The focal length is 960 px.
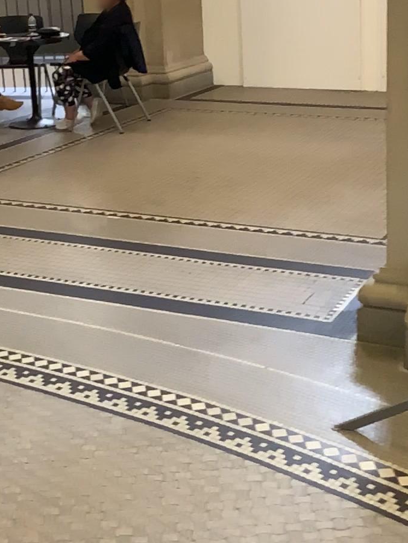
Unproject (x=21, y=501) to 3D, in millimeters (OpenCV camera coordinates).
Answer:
(-494, 620, 2709)

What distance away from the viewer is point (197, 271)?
4.38m

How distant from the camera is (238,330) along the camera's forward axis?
147 inches

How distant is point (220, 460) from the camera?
2.84m

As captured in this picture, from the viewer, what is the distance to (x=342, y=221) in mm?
4765

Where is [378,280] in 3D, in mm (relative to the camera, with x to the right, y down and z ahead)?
(648, 33, 3576)

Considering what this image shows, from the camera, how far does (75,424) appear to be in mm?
3090

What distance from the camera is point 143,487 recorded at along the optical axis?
273 cm

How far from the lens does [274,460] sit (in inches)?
111

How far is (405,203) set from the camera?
3.37m

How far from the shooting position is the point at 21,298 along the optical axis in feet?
13.8
